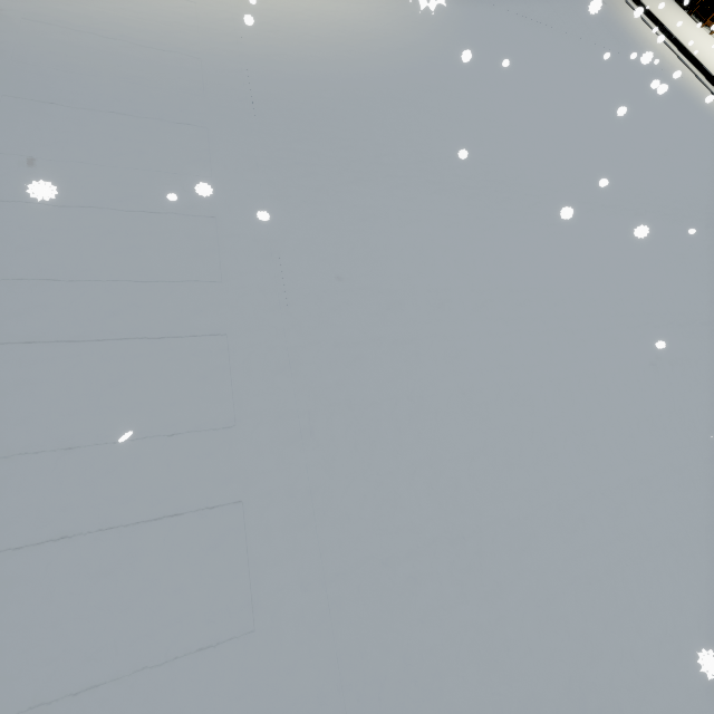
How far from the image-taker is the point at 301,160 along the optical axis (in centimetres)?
452

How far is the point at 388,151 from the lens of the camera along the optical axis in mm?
5203

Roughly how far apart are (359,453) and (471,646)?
1.67m

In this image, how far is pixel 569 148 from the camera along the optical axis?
23.8 ft

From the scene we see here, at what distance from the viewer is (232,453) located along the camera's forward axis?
9.18ft

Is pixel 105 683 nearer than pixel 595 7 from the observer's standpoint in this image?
Yes

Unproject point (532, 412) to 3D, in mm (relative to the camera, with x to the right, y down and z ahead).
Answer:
(1938, 609, 3938)

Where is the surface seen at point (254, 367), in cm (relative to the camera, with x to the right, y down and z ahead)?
(-90, 9, 315)

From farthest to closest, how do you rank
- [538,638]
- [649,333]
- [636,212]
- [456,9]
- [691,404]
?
[456,9] → [636,212] → [649,333] → [691,404] → [538,638]

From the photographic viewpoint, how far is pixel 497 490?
3.40m

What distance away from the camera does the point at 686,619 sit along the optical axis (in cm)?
343

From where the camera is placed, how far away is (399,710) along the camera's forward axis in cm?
244

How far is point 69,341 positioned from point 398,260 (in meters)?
3.30

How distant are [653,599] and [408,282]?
396 cm

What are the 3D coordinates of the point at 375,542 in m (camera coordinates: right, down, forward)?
(0.15, 1.48, 2.85)

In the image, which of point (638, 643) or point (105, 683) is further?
point (638, 643)

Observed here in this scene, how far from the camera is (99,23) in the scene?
446 centimetres

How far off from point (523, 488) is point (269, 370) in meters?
2.70

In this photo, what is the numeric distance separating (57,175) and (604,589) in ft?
21.0

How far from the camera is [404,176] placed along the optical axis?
5.05 meters

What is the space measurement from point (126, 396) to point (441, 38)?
9334 millimetres

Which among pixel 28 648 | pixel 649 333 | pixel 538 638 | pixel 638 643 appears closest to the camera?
pixel 28 648

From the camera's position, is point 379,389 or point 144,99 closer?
point 379,389
